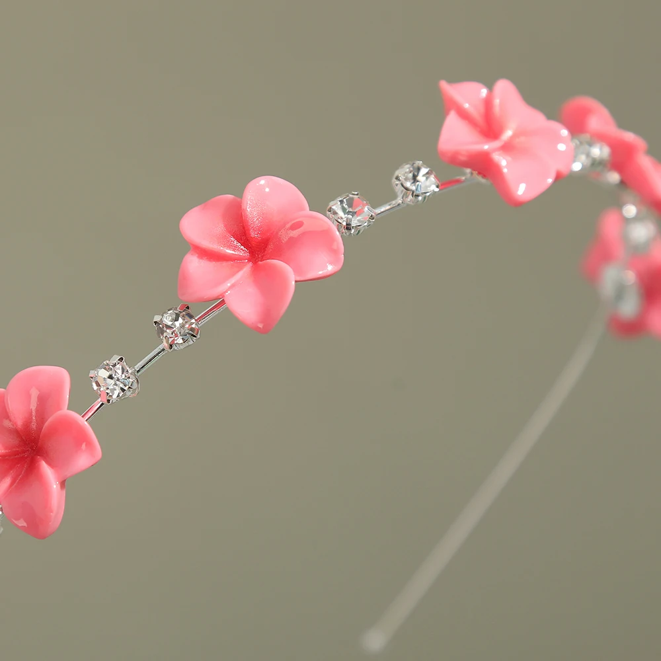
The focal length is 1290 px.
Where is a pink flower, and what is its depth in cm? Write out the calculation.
Position in the image: (256, 250)
Edges: (180, 275), (333, 225)
Span in pixels = √((333 - 180)² + (275 - 225)²) = 161 px
True span ≈ 1.8 cm
Distance = focal length · true span / span in pixels = 1290 · 1.8 / 161 = 14.4 cm
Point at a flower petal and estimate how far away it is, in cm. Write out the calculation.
Position in the image: (531, 163)
Edges: (496, 190), (568, 135)
Span in pixels = √((568 - 496)² + (190 - 135)²) = 91 px
True span ≈ 1.1 cm
Distance = focal length · true span / span in pixels = 1290 · 1.1 / 91 = 15.6 cm
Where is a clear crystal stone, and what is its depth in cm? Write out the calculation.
Position in the image: (621, 291)
Edges: (607, 264), (634, 318)
Span in pixels = √((634 - 607)² + (318 - 264)²) = 60 px
True span ≈ 1.0 cm
Distance = focal length · true span / span in pixels = 1290 · 1.0 / 60 = 21.5 cm
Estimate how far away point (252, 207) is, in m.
0.15
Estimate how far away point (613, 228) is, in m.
0.23
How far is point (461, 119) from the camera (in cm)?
15.5
